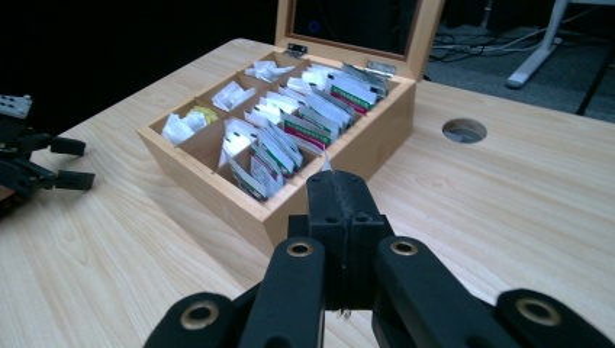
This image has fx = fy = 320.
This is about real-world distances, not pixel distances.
From the spot at pixel (482, 232), how far is the spot at pixel (289, 250)? 26.8 cm
From the spot at pixel (289, 16), how far is the spot at pixel (453, 150)? 28.6 cm
From the spot at pixel (299, 70), how far is the spot at pixel (409, 253)? 37.5 cm
What's the depth to the spot at pixel (299, 70)? 41.1 cm
